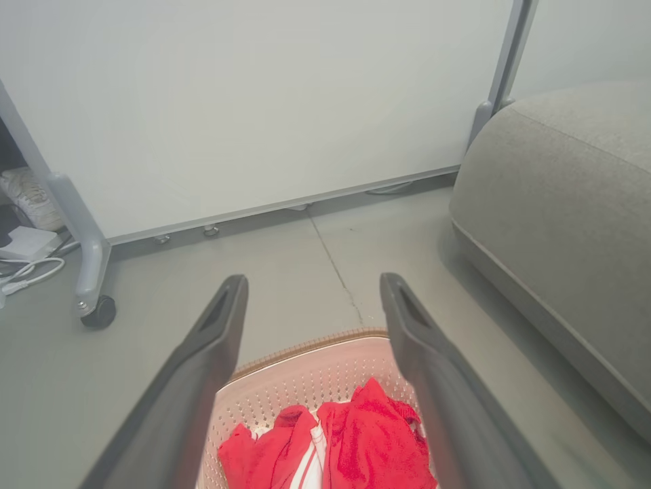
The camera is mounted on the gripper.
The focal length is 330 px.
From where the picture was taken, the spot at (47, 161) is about 0.58 m away.
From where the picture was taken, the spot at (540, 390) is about 0.52 m away.
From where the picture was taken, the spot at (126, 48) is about 0.53 m away.
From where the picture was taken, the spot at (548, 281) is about 0.47 m away.
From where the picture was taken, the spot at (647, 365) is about 0.36 m away.
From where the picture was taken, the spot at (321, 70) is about 0.65 m away.
